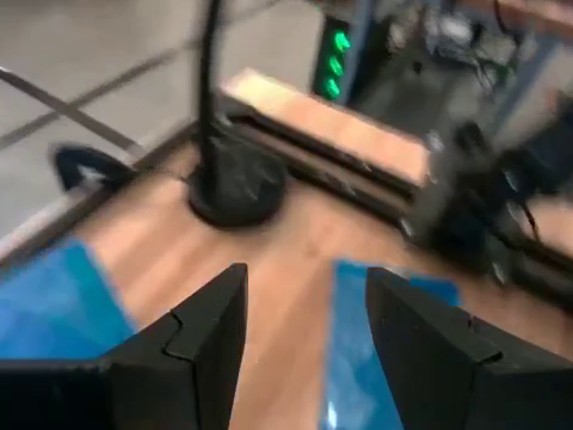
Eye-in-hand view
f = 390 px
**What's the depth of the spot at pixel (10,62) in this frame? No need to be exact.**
approx. 81in

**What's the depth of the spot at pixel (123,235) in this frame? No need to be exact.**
approx. 17in

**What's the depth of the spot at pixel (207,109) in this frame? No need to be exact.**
approx. 15in

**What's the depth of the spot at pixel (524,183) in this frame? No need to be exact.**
approx. 14in

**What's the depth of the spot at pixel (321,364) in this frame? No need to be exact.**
approx. 14in

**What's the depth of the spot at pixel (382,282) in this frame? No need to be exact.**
approx. 4in

